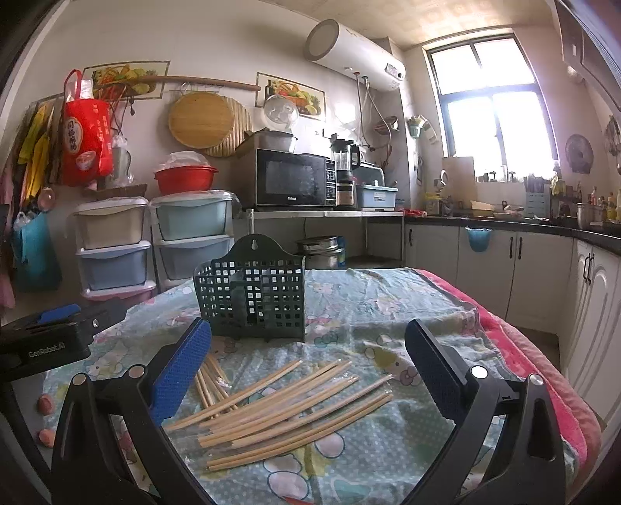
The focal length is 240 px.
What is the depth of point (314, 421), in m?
0.18
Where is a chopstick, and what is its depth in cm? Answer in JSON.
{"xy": [272, 377], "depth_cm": 25.7}
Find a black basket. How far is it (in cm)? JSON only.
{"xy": [248, 291], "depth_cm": 35.0}
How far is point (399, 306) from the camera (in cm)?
45.5
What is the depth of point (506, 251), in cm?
105.6
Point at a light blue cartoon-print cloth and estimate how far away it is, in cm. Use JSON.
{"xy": [359, 312], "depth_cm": 44.5}
